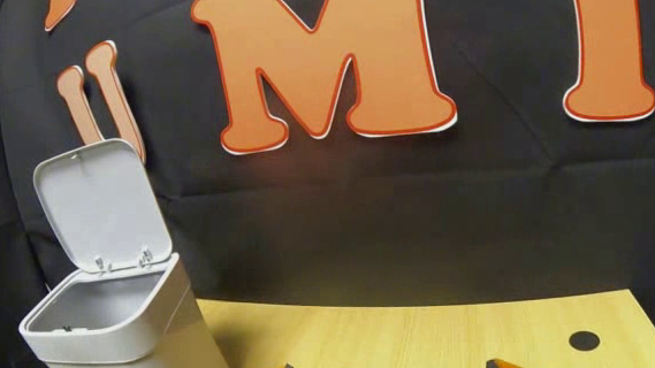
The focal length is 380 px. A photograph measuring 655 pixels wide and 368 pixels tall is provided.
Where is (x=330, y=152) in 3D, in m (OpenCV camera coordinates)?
(0.004, -0.047, 0.484)

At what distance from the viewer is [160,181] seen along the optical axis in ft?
1.938

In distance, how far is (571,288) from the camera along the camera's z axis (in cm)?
45.7

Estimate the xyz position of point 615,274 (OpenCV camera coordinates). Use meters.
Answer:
(0.415, 0.132, 0.419)

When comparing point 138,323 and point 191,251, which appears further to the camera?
point 191,251

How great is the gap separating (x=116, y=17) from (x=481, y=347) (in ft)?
2.526

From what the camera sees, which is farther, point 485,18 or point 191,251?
point 191,251

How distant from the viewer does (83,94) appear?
550mm

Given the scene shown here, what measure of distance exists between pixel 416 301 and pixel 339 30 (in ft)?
1.483

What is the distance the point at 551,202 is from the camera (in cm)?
41.7

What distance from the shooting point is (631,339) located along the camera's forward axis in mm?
337

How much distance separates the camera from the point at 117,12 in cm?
47.0

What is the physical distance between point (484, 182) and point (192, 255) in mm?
512

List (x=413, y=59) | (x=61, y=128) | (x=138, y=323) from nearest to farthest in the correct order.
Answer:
(x=138, y=323)
(x=413, y=59)
(x=61, y=128)

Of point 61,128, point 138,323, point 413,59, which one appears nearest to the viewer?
point 138,323

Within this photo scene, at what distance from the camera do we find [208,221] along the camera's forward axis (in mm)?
610

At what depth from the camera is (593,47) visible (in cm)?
31.7

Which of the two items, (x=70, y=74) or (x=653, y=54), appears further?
(x=70, y=74)

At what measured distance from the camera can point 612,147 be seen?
1.171 ft

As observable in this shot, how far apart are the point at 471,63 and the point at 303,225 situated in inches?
13.39

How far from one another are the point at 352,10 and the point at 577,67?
25.8cm

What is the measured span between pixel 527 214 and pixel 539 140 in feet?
0.369

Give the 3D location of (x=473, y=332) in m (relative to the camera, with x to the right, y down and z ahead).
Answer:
(0.202, 0.230, 0.460)
